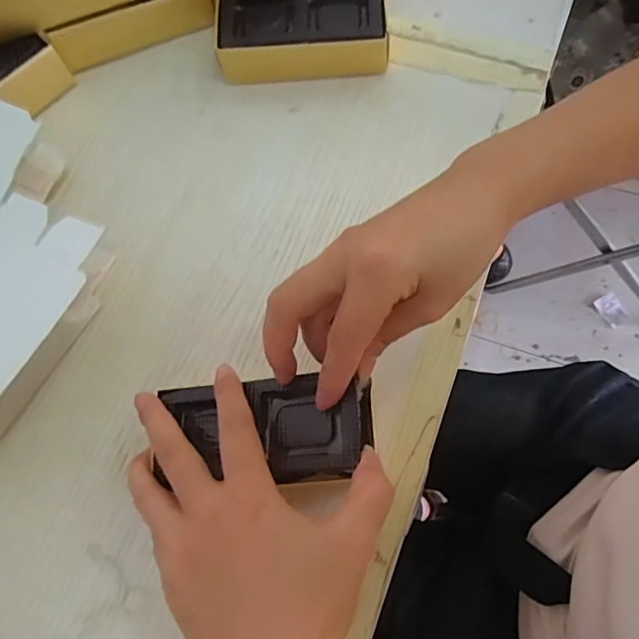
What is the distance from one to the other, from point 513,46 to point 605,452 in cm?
31.5

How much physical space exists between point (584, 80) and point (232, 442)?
647mm

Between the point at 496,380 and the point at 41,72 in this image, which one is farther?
the point at 496,380

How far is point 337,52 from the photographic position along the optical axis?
36.9cm

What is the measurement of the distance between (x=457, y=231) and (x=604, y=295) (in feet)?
3.252

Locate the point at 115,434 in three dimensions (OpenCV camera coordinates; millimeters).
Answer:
(-117, 68, 310)

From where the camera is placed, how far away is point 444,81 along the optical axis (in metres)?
0.383

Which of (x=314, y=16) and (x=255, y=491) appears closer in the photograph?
(x=255, y=491)

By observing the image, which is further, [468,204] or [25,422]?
[25,422]

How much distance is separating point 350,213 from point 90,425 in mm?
209

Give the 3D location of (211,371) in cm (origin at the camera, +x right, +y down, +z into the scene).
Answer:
(-6.4, 3.3, 32.2)

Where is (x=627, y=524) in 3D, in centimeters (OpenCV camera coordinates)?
(18.9, 12.6, 29.2)

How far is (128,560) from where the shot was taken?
0.915ft

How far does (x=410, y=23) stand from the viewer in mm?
405

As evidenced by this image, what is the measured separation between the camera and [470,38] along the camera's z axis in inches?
15.44

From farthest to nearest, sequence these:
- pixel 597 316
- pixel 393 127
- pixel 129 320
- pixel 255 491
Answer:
pixel 597 316, pixel 393 127, pixel 129 320, pixel 255 491

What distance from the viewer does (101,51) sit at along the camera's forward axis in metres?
0.413

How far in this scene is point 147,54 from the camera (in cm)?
42.1

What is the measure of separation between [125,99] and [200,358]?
0.207 meters

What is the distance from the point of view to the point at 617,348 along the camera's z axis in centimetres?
101.6

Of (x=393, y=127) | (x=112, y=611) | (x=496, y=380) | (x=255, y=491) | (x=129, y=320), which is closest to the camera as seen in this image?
(x=255, y=491)

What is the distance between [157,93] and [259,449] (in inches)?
11.48

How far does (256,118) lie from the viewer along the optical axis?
0.388 meters
